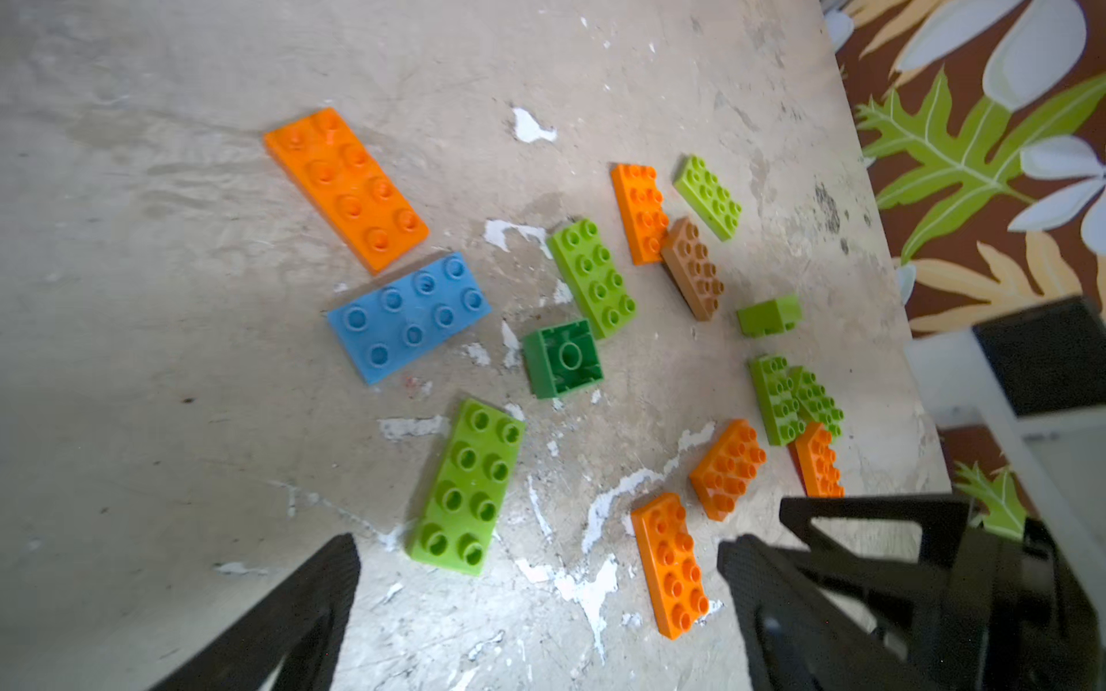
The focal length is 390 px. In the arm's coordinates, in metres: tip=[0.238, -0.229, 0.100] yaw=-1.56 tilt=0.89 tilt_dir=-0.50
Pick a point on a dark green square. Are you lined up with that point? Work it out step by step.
Dark green square: pixel (563, 359)
Spot straight below the gripper: (451, 518)
Offset right in the image ~ 0.054 m
Offset up in the image ~ 0.068 m
Image right, in the arm's axes = (cos(yaw), sin(yaw)) = (cos(-1.56), sin(-1.56)) = (0.011, -1.000)
Image up, in the arm's axes = (-sin(yaw), cos(yaw)) = (1.000, 0.011)
Move = offset right * image right + offset up * image up = 0.054 * (0.011, -1.000) + 0.068 * (1.000, 0.011) = (0.069, -0.053) m
New position = tip + move = (0.238, -0.229) + (0.069, -0.053) = (0.307, -0.282) m
Distance to move = sqrt(0.069**2 + (-0.053)**2) = 0.087 m
Lined up (within 0.02 m)? 0.087 >= 0.02, so no
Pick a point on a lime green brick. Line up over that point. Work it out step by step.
Lime green brick: pixel (466, 487)
Spot straight below the gripper: (451, 518)
Offset right in the image ~ 0.006 m
Offset up in the image ~ 0.011 m
Image right, in the arm's axes = (cos(yaw), sin(yaw)) = (cos(-1.56), sin(-1.56)) = (0.011, -1.000)
Image up, in the arm's axes = (-sin(yaw), cos(yaw)) = (1.000, 0.011)
Move = offset right * image right + offset up * image up = 0.006 * (0.011, -1.000) + 0.011 * (1.000, 0.011) = (0.011, -0.006) m
New position = tip + move = (0.238, -0.229) + (0.011, -0.006) = (0.249, -0.235) m
Distance to move = sqrt(0.011**2 + (-0.006)**2) = 0.013 m
Lined up already (within 0.02 m)? 0.013 < 0.02, so yes
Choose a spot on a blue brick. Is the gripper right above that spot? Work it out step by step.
Blue brick: pixel (411, 317)
Spot straight below the gripper: (451, 518)
Offset right in the image ~ -0.023 m
Offset up in the image ~ 0.077 m
Image right, in the arm's axes = (cos(yaw), sin(yaw)) = (cos(-1.56), sin(-1.56)) = (0.011, -1.000)
Image up, in the arm's axes = (-sin(yaw), cos(yaw)) = (1.000, 0.011)
Move = offset right * image right + offset up * image up = -0.023 * (0.011, -1.000) + 0.077 * (1.000, 0.011) = (0.077, 0.024) m
New position = tip + move = (0.238, -0.229) + (0.077, 0.024) = (0.315, -0.205) m
Distance to move = sqrt(0.077**2 + 0.024**2) = 0.081 m
Lined up (within 0.02 m)? 0.081 >= 0.02, so no
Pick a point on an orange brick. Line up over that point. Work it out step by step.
Orange brick: pixel (670, 565)
Spot straight below the gripper: (451, 518)
Offset right in the image ~ 0.126 m
Offset up in the image ~ -0.031 m
Image right, in the arm's axes = (cos(yaw), sin(yaw)) = (cos(-1.56), sin(-1.56)) = (0.011, -1.000)
Image up, in the arm's axes = (-sin(yaw), cos(yaw)) = (1.000, 0.011)
Move = offset right * image right + offset up * image up = 0.126 * (0.011, -1.000) + (-0.031) * (1.000, 0.011) = (-0.030, -0.126) m
New position = tip + move = (0.238, -0.229) + (-0.030, -0.126) = (0.208, -0.355) m
Distance to move = sqrt((-0.030)**2 + (-0.126)**2) = 0.130 m
Lined up already (within 0.02 m)? 0.130 >= 0.02, so no
